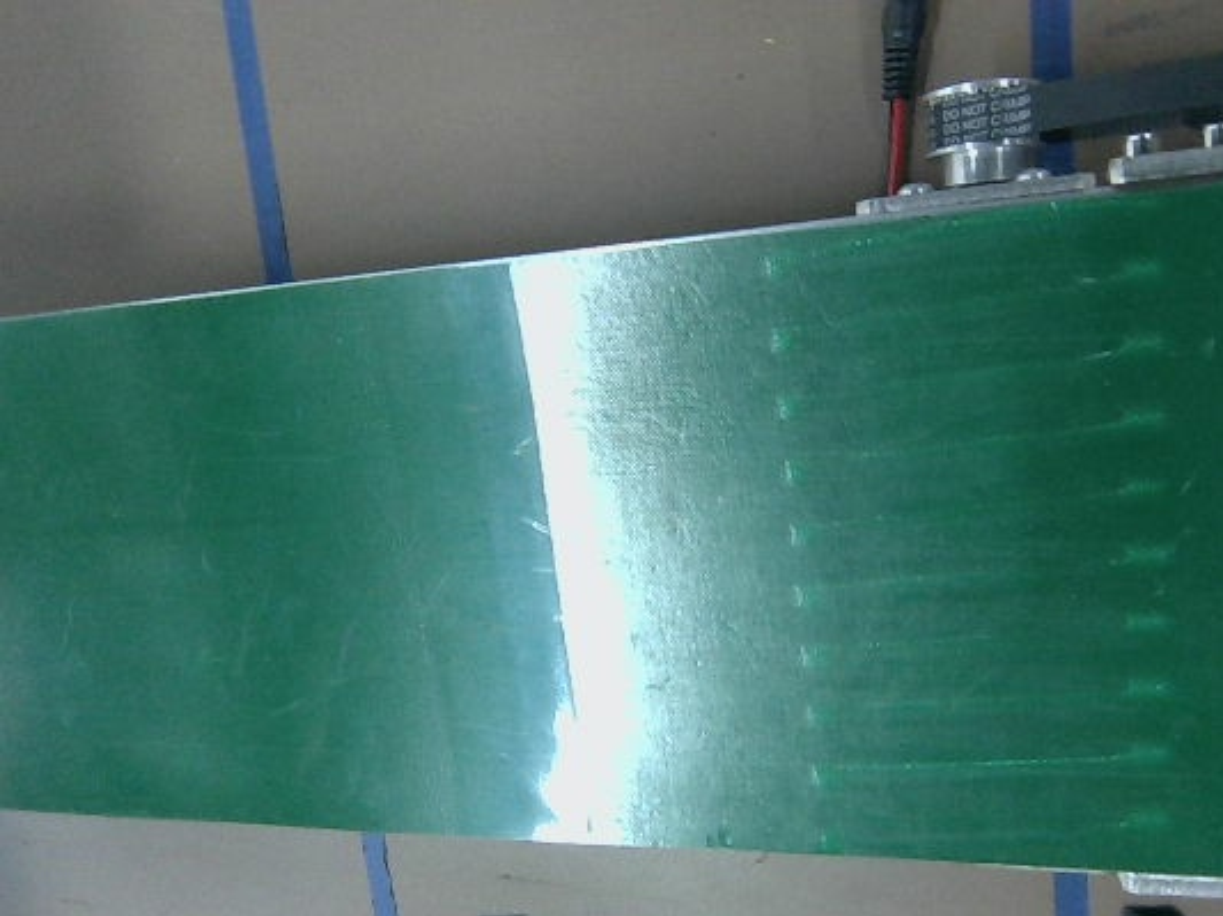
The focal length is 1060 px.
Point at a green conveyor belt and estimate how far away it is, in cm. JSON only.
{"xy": [1017, 533], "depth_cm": 23.4}
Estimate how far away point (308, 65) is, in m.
0.327
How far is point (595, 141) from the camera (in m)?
0.308
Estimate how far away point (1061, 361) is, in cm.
22.3
